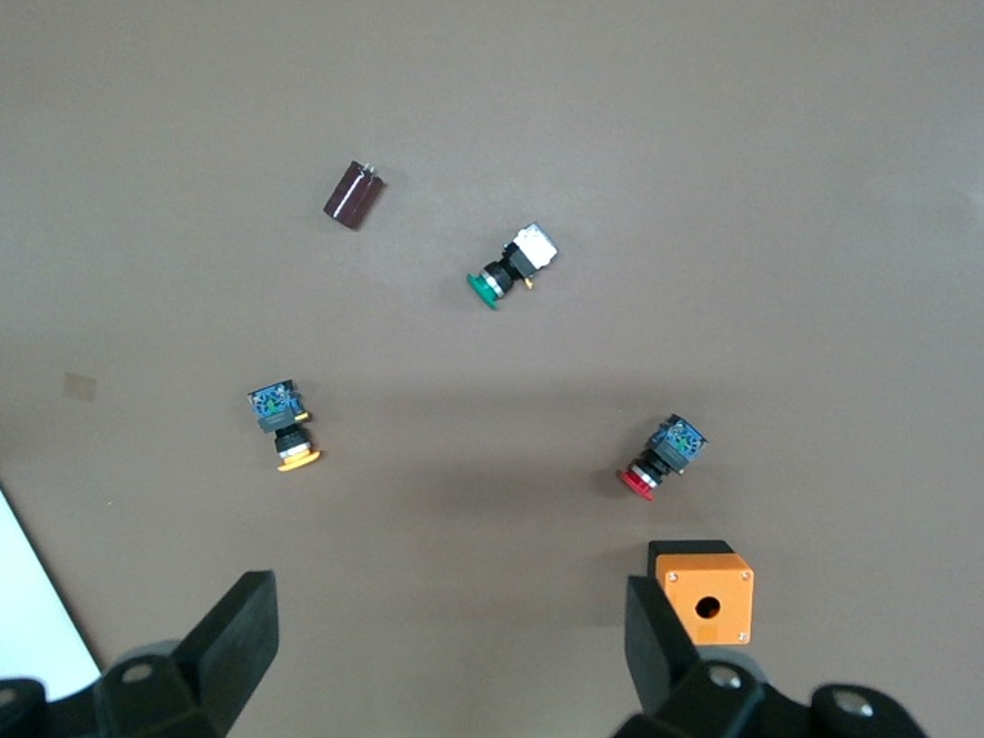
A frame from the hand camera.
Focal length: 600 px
Find the left/right offset of the button @ (286, 428) relative to the tips of the gripper.

That's 17.5 centimetres to the left.

What's the camera depth reading for the button @ (286, 428)?

Looks like 53.7 centimetres.

